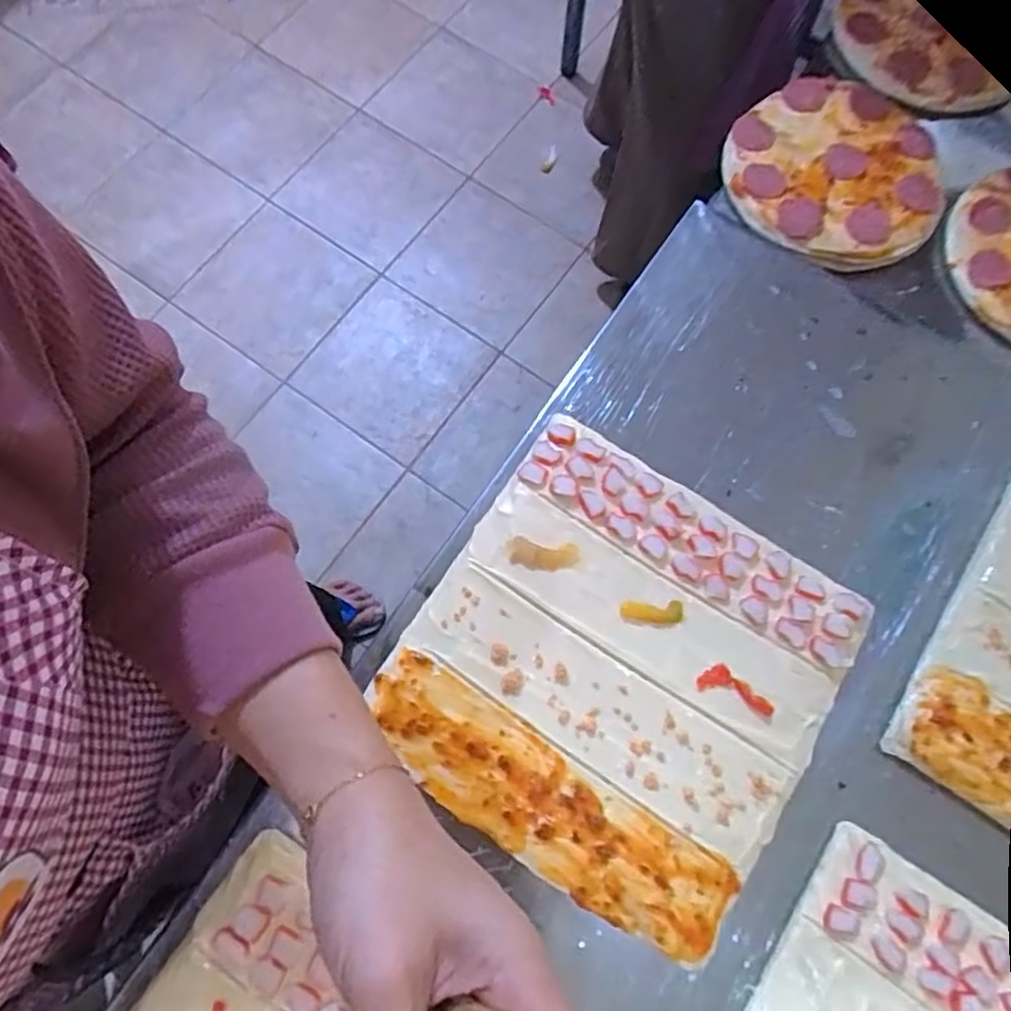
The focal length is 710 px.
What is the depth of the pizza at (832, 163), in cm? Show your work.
Edge pixels: (721, 175), (940, 175)
Real span ≈ 20.3 cm
Span in the image = 940 − 721 = 219 px
Depth = focal length × real span / span in the image = 710 × 20.3 / 219 = 65.8 cm
